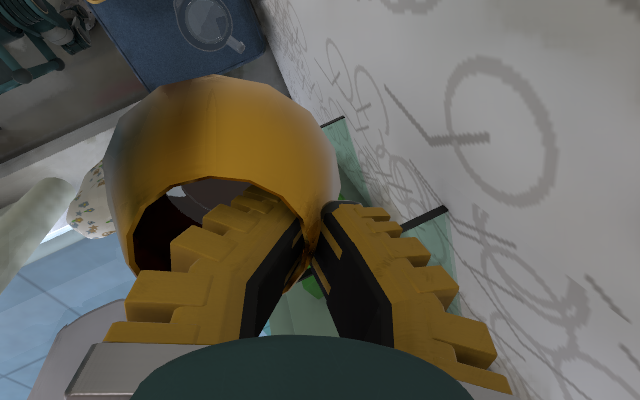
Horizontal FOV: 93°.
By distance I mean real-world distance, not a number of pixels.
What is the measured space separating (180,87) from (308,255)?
7.5 cm

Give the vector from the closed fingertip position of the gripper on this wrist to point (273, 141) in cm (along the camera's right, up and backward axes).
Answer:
(-1.2, 3.6, 1.5)

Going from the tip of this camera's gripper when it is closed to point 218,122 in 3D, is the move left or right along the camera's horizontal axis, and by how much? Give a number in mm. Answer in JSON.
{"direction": "left", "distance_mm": 29}

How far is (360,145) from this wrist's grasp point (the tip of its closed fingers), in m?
0.383

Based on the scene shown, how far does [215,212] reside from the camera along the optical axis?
92mm

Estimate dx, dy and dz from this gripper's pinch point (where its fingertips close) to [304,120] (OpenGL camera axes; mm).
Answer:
(-3, 47, -1)

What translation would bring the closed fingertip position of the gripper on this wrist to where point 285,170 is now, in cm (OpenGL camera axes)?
(-0.8, 2.6, 1.8)

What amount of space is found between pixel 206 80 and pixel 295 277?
0.255 ft

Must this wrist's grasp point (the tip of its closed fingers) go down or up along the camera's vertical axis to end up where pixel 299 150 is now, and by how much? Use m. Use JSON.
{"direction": "up", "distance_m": 0.034}

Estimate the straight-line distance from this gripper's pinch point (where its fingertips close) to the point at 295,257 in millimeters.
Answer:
8

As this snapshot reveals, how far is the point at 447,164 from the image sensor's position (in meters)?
0.232

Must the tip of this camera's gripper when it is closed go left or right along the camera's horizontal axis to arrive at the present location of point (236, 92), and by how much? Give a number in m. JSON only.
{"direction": "left", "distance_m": 0.026}

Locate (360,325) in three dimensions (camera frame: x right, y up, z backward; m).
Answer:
(0.012, -0.036, -0.088)

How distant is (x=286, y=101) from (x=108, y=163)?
6.9 centimetres

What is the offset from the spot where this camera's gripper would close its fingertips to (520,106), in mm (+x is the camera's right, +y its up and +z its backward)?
(95, 59, -23)

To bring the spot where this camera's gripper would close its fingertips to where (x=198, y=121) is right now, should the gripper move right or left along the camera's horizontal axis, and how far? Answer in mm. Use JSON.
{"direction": "left", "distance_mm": 35}

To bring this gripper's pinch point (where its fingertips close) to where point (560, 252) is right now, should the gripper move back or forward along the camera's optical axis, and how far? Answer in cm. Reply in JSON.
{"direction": "forward", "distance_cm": 4.0}

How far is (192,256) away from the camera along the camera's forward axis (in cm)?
7.7

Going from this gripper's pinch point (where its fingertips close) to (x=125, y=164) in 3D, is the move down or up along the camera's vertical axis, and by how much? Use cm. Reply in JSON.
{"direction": "up", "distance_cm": 2.8}

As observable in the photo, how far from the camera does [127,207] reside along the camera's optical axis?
92 mm
